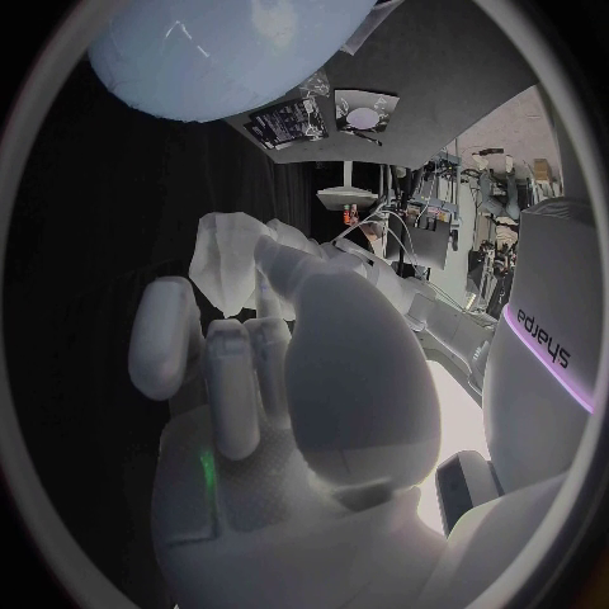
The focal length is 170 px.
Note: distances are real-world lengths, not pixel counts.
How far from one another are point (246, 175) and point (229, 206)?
26.5 centimetres

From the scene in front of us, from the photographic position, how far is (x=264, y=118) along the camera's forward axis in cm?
32.9

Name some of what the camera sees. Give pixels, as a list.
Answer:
- mask (232, 260)
- balloon (229, 52)

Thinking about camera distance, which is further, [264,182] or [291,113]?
[264,182]

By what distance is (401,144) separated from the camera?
38.0cm

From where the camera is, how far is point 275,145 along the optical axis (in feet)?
1.465

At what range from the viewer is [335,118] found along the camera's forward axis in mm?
335

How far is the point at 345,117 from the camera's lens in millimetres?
324

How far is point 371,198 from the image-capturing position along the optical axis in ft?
4.822

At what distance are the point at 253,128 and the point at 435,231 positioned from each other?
4.968ft

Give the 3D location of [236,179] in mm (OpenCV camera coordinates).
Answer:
(-386, -609, 891)

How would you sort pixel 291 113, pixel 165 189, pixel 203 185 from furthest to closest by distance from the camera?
pixel 203 185, pixel 165 189, pixel 291 113

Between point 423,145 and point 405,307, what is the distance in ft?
1.318

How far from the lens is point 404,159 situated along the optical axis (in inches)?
18.33

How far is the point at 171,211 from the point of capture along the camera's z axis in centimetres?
52.3

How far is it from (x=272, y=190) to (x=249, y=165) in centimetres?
39.3

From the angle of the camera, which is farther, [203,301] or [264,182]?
[264,182]

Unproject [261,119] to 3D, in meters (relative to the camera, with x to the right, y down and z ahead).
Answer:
(-0.097, -0.379, 0.333)
